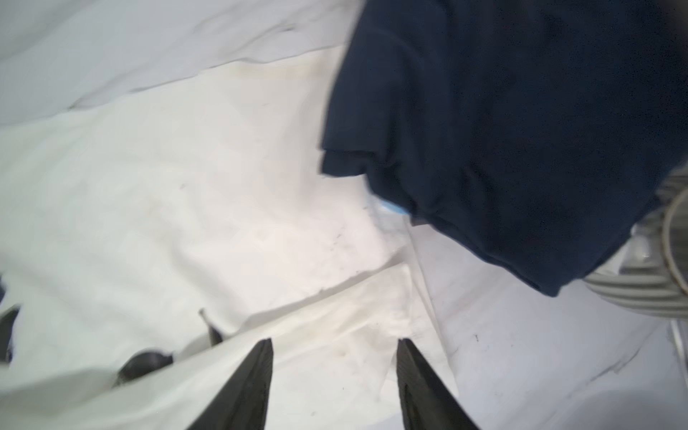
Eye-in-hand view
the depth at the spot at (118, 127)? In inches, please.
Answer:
9.4 inches
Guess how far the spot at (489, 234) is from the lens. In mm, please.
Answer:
157 millimeters
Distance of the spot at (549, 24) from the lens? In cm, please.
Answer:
14.2 centimeters
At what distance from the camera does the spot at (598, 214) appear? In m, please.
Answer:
0.126 meters
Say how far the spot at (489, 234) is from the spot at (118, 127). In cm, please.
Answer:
33.9 centimeters
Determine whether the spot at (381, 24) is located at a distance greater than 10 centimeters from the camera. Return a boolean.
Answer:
True
